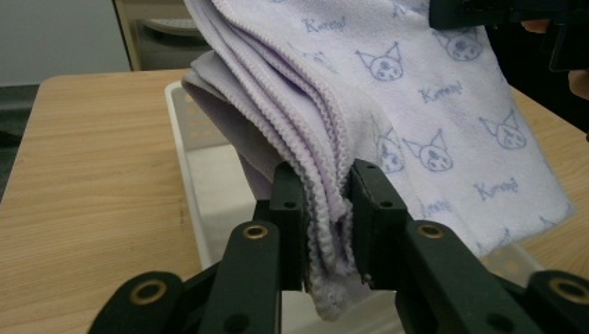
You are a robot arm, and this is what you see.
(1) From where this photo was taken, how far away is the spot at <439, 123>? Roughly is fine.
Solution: 17 centimeters.
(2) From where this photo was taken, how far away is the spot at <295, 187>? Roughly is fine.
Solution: 9 centimeters.
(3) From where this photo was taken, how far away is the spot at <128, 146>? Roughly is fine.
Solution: 34 centimeters.
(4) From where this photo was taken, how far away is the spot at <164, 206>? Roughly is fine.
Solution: 29 centimeters.
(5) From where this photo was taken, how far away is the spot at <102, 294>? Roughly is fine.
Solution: 23 centimeters.
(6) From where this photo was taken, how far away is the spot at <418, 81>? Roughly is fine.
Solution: 18 centimeters.
